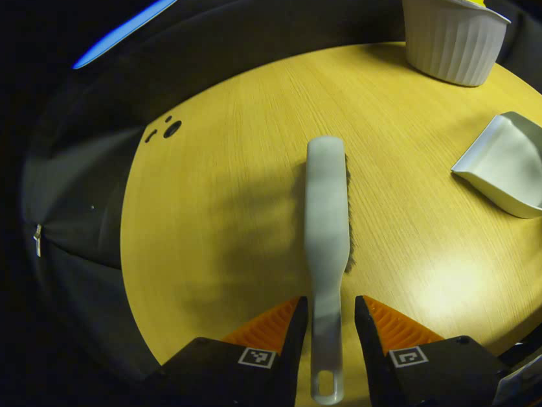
Report the point-to-point distance between pixel (337, 359) and pixel (206, 292).
[1] 15 centimetres
[2] 8 centimetres
Answer: 1
Report the point-to-point distance between pixel (316, 118) and pixel (351, 191).
[1] 93 centimetres
[2] 12 centimetres
[3] 24 centimetres
[4] 47 centimetres
Answer: 2
Report the point-to-point distance between pixel (226, 254) and pixel (316, 127).
[1] 6 centimetres
[2] 4 centimetres
[3] 11 centimetres
[4] 19 centimetres
Answer: 4
Of pixel (316, 118) and pixel (337, 359), which is a longer way from the camera?
[1] pixel (316, 118)
[2] pixel (337, 359)
Answer: 1
Please tell me the depth of pixel (206, 260) as seen from the camera.
[1] 21 centimetres
[2] 7 centimetres
[3] 38 centimetres
[4] 12 centimetres
Answer: 1
